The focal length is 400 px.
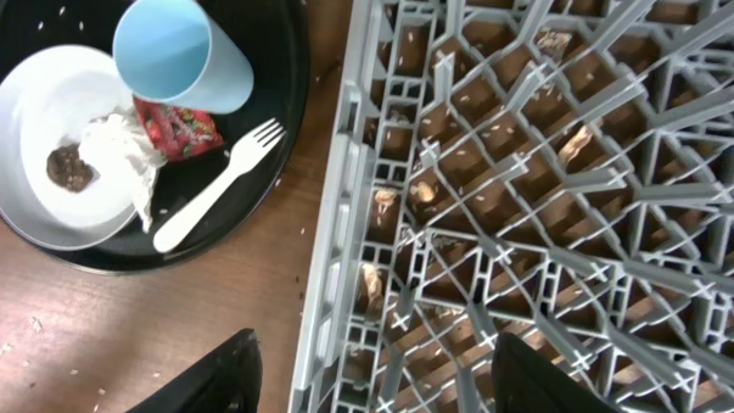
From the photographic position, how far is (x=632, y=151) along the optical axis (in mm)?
293

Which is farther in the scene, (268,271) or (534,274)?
(268,271)

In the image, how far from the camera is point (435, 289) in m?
0.31

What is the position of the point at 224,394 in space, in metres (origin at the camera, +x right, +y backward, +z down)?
(-0.027, -0.074, 0.035)

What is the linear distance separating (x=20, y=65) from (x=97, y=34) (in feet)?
0.24

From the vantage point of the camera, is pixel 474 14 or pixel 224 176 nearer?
pixel 474 14

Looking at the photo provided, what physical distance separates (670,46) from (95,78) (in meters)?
0.49

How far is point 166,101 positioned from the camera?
0.903 ft

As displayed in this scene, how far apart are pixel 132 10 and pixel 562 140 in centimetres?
33.0

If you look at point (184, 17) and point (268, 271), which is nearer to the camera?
point (184, 17)

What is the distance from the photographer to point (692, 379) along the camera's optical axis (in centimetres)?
28.1

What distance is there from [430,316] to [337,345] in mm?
76

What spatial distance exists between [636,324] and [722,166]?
130mm

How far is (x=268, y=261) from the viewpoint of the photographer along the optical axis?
354 mm

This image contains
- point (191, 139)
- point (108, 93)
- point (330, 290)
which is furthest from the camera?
point (108, 93)

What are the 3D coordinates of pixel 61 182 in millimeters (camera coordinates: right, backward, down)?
(-284, -366, -23)

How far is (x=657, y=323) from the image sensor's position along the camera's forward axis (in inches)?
11.32

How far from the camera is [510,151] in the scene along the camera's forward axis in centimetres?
31.2

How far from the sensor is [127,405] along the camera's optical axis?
0.38 meters

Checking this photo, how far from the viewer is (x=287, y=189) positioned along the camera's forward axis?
351 millimetres

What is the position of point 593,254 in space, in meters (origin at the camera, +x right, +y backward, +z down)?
(0.171, -0.296, 0.036)

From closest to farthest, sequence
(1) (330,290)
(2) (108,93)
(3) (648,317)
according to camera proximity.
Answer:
1. (1) (330,290)
2. (3) (648,317)
3. (2) (108,93)

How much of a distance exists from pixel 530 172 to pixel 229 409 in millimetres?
287
